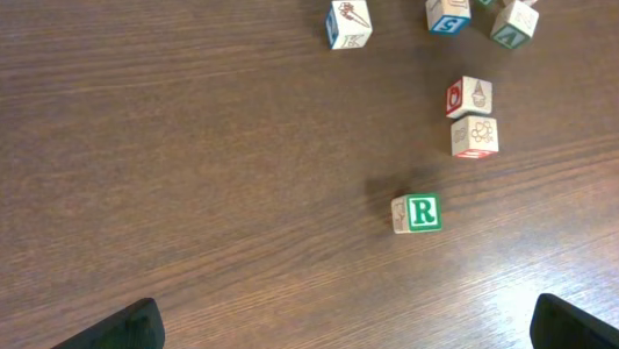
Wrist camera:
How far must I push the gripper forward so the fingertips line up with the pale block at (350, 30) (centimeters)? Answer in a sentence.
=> Looking down the gripper's axis, the fingertips are behind the pale block at (350, 30) by 27.0 centimeters.
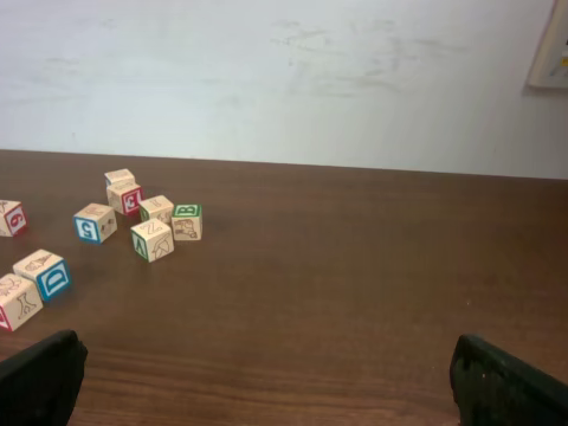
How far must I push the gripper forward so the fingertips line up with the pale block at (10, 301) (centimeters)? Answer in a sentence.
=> Looking down the gripper's axis, the fingertips are behind the pale block at (10, 301) by 17.0 centimeters.
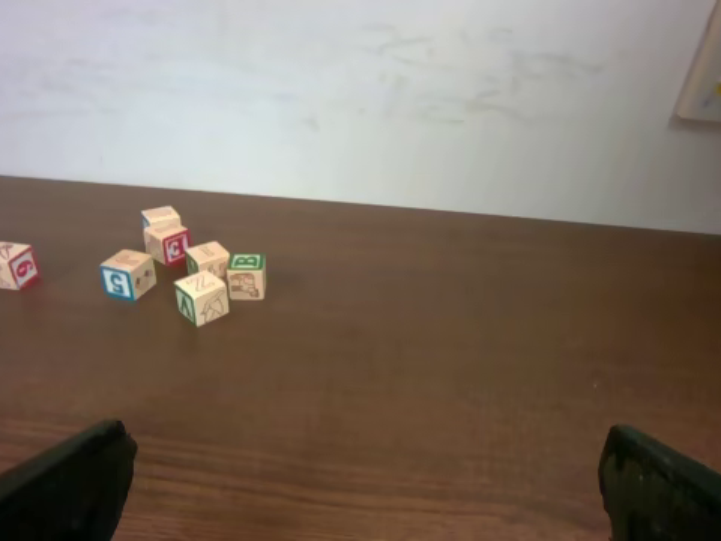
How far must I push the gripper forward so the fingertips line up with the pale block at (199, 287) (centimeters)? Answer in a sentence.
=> Looking down the gripper's axis, the fingertips are behind the pale block at (199, 287) by 27.1 centimeters.
